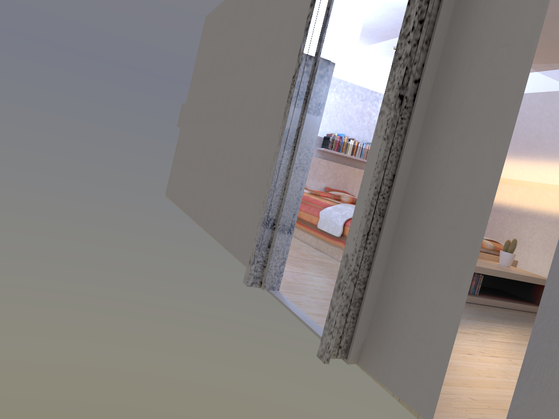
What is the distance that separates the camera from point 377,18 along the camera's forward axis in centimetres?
484

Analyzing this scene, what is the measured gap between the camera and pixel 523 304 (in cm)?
416

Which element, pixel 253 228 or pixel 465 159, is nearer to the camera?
pixel 465 159

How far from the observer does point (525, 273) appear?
14.0 ft

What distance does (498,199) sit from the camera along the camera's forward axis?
6.77 meters

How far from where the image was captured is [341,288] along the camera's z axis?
1.82 metres

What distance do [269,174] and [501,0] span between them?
4.75 ft

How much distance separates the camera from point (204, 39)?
6.08 m

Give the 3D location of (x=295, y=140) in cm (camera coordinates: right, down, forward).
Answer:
(9, -38, 267)

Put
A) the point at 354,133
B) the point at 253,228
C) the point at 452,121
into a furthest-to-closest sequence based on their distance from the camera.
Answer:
the point at 354,133, the point at 253,228, the point at 452,121

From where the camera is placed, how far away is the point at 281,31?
3510 millimetres

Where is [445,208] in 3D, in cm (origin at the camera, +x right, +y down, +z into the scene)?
(57, 0, 165)

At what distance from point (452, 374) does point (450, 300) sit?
26.5 inches

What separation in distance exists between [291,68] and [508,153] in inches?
169

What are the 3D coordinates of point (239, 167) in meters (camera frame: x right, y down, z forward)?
(-0.32, -0.33, 3.80)

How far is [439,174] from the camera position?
1709mm

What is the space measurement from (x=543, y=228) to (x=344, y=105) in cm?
318

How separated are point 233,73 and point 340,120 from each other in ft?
10.2

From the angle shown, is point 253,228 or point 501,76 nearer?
point 501,76

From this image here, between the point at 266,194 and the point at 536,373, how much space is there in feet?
5.14

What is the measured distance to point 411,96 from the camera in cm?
185

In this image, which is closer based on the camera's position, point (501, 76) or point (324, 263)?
point (501, 76)

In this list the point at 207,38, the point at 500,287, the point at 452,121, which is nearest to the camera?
the point at 452,121
